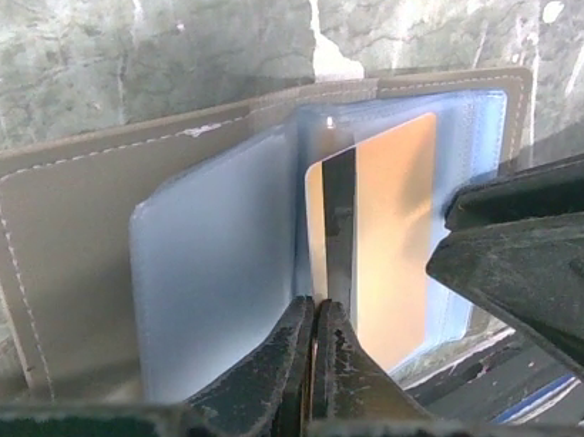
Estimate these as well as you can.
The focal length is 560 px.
### I want to know how far the point at <64, 134> is from the camera. I need it in metres. No need to be exact. Digits only.
0.13

### what is distance of the point at <228, 292> to the camera
I need it in metres. No need to be exact. Digits only.
0.13

### Compute the depth of the point at <486, 360> in camera coordinates. I need it in metres. No need to be exact. Digits only.
0.24

### Tell me if the point at <540, 162> is farther away than the point at <292, 177>. (Y/N)
Y

### What's nearer the camera in this picture, the point at <383, 312> or the point at <353, 160>?
point at <353, 160>

### need distance the point at <353, 160> to the point at <540, 162>
I need it in metres. No need to be exact. Digits only.
0.10

